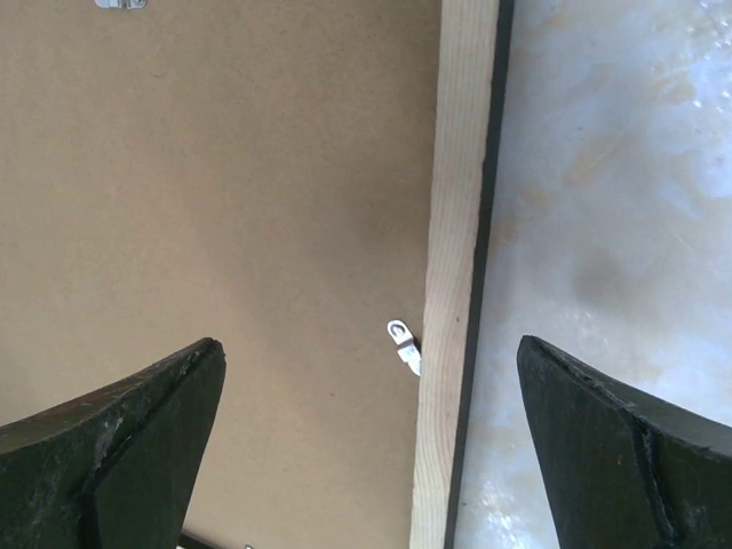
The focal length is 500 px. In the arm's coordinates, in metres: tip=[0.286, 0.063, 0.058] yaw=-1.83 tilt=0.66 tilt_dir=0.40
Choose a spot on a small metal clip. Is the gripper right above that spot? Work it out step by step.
Small metal clip: pixel (408, 351)
Spot straight below the gripper: (423, 293)
Offset right in the picture ≈ -0.005 m
Offset up in the picture ≈ -0.026 m
Picture right, in the arm's axes = (cos(yaw), sin(yaw)) = (cos(-1.83), sin(-1.83)) = (-0.256, -0.967)
Picture up, in the arm's axes = (-sin(yaw), cos(yaw)) = (0.967, -0.256)
Move = offset right × picture right + offset up × picture up = -0.005 × (-0.256, -0.967) + (-0.026) × (0.967, -0.256) = (-0.024, 0.011) m
New position = tip + move = (0.286, 0.063) + (-0.024, 0.011) = (0.262, 0.074) m
Length of the move = √((-0.024)² + 0.011²) = 0.026 m
Lined up (within 0.02 m)? 0.026 ≥ 0.02, so no
